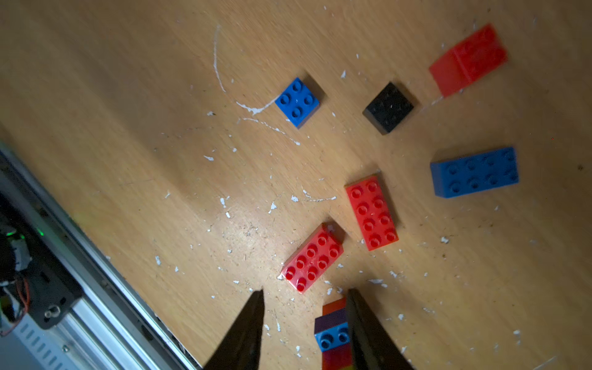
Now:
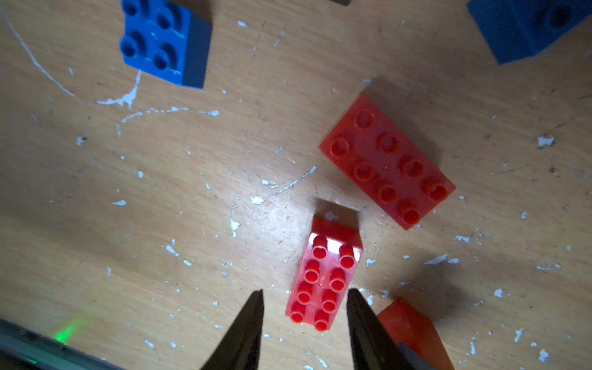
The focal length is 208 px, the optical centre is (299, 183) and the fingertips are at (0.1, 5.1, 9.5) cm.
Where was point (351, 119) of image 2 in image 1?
[366, 184]
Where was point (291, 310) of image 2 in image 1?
[287, 270]
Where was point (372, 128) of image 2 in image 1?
[374, 192]
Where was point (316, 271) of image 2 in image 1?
[314, 251]
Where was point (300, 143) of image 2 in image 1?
[333, 182]
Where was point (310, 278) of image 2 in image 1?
[308, 254]
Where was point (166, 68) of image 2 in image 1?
[295, 118]
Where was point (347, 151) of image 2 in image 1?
[358, 196]
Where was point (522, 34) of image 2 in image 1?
[443, 188]
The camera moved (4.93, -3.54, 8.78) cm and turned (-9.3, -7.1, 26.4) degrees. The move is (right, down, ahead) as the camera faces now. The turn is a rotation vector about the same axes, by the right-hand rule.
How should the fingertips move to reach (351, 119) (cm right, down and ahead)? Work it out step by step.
Match in image 1: (366, 184)
Lens distortion: small
Without the rotation = (366, 184) rotated by (9.3, 7.1, -26.4) degrees = (382, 112)
Parallax in x = 382 - 351 = 31 px
Pixels from centre = 382 - 299 = 83 px
Depth = (focal length · move right - pixels from centre · move ahead) / parallax = (208 · 4.93 - 83 · 8.78) / 31 = (1025.44 - 728.74) / 31 = 296.7 / 31 = 9.6 cm
Right of the camera ≈ 2.4 cm
Down from the camera ≈ -2.8 cm
Offset = (right, down, depth) - fingertips = (2.4, -2.8, 9.6) - (0.1, 5.1, 9.5) = (2.3, -7.9, 0.1) cm
Between the fingers? no
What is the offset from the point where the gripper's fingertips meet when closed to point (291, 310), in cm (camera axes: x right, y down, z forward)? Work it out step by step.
Match in image 1: (287, 270)
Lens distortion: small
Without the rotation = (287, 270) rotated by (9.3, 7.1, -26.4) degrees = (343, 225)
Parallax in y = 225 - 310 = -85 px
Pixels from centre = 225 - 183 = 42 px
Depth = (focal length · move down - pixels from centre · move ahead) / parallax = (208 · (-3.54) - 42 · 8.78) / (-85) = (-736.32 - 368.76) / (-85) = -1105.08 / (-85) = 13.0 cm
Right of the camera ≈ -0.5 cm
Down from the camera ≈ 7.5 cm
Offset = (right, down, depth) - fingertips = (-0.5, 7.5, 13.0) - (0.1, 5.1, 9.5) = (-0.6, 2.4, 3.5) cm
Between the fingers? no
